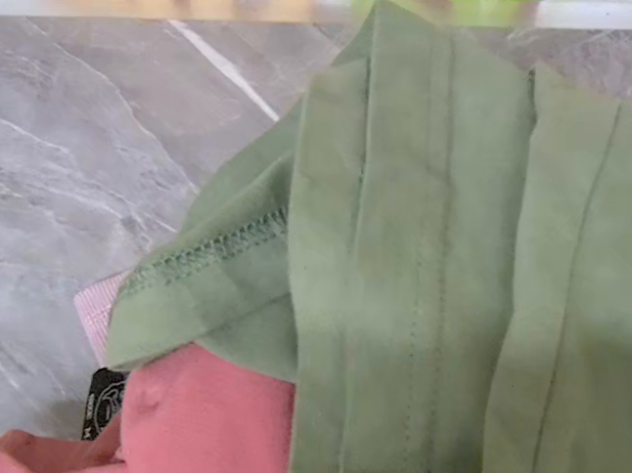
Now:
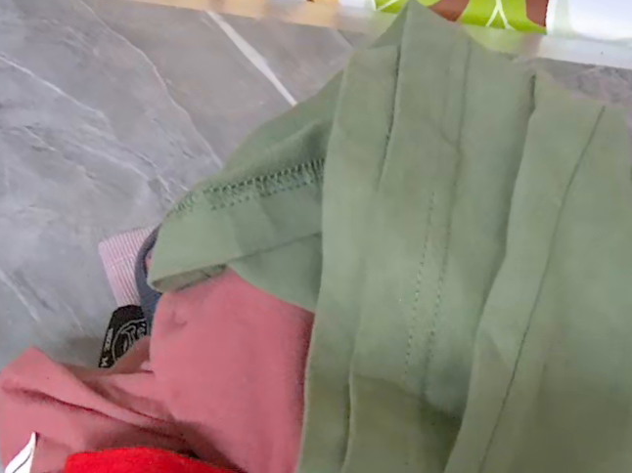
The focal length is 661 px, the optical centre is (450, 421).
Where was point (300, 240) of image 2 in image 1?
[275, 303]
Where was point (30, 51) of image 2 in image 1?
out of view
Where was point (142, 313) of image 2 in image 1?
[121, 380]
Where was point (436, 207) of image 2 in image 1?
[425, 262]
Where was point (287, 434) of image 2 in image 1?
out of view
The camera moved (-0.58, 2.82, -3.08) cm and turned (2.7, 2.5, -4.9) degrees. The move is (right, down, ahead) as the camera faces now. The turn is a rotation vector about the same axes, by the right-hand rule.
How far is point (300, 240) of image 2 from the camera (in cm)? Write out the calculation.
Match in image 1: (275, 303)
Lens distortion: small, but non-square pixels can throw off triangulation
Depth ≈ 20.9 cm
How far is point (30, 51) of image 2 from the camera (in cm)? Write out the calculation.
Match in image 1: out of view, so can't triangulate
Depth ≈ 36.6 cm
